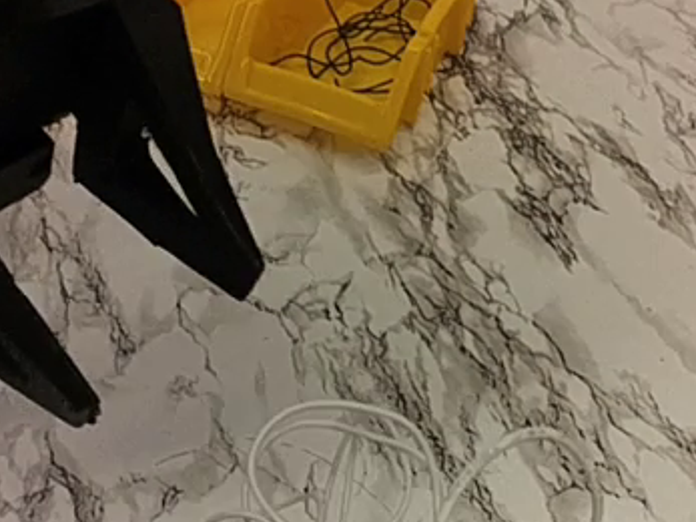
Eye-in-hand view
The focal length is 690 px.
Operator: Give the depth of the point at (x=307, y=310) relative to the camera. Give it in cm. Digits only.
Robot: 38.7
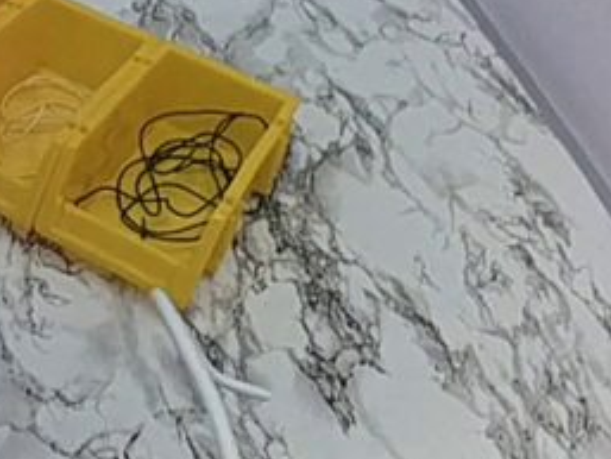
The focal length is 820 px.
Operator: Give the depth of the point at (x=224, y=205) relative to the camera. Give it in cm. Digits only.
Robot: 52.8
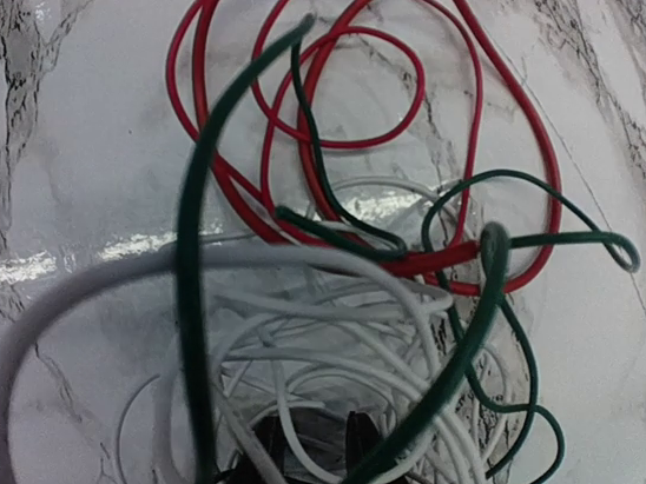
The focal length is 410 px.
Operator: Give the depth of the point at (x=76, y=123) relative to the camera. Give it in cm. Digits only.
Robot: 8.9
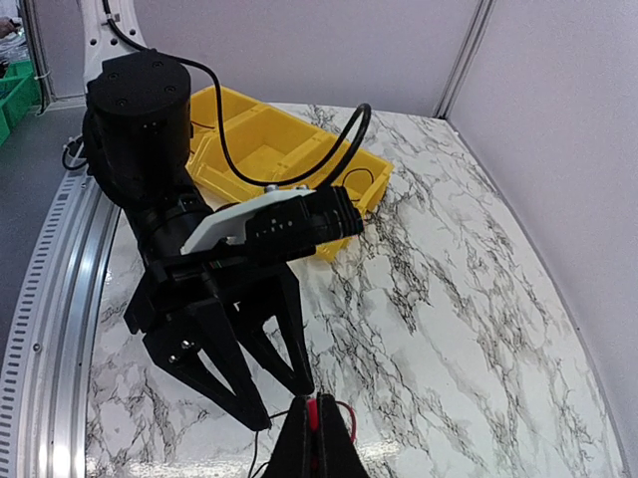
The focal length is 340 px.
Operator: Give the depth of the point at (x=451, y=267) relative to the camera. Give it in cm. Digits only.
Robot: 49.0
